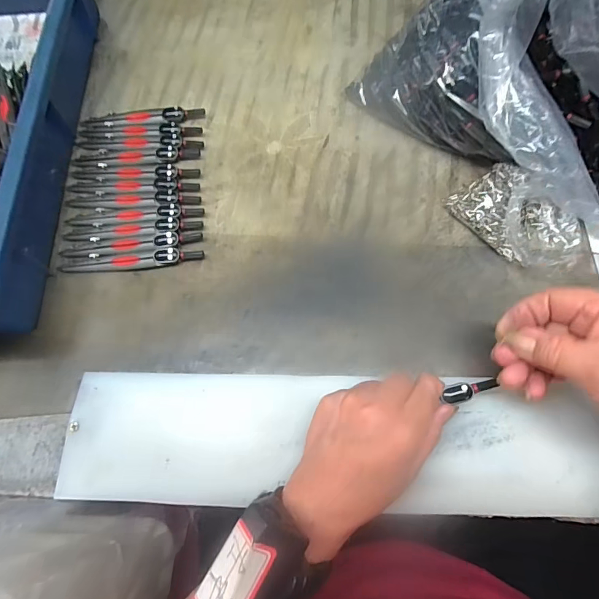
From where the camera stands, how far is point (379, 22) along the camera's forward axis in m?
0.454

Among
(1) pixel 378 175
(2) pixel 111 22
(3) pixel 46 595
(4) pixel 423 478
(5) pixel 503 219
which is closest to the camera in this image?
(3) pixel 46 595

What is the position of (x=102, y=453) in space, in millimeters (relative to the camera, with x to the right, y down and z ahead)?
(-148, 115, 301)

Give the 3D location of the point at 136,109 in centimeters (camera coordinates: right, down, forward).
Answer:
(-17.2, -20.0, 42.4)

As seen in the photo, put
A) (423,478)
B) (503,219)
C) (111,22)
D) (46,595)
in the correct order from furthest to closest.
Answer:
(111,22) → (503,219) → (423,478) → (46,595)

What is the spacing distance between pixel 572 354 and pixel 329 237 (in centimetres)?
20.8

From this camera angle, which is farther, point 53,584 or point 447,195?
point 447,195

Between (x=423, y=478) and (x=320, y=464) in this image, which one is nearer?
(x=320, y=464)

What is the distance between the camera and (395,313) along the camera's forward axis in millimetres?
338

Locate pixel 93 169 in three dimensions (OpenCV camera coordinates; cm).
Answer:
(-20.4, -12.8, 39.8)

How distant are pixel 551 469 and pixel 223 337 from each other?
0.261m

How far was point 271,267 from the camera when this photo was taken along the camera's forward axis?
359mm

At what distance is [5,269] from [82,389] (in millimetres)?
106

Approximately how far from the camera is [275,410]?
12.01 inches

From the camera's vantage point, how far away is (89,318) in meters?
0.347

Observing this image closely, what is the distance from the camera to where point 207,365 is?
1.076 feet

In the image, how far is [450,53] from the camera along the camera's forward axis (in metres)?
0.326

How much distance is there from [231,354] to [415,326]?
15.4cm

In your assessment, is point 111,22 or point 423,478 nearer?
point 423,478

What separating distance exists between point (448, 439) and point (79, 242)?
0.353 meters

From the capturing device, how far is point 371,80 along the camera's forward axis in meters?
0.389

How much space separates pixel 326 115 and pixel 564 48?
0.671 ft

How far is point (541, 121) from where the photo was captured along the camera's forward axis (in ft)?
1.000
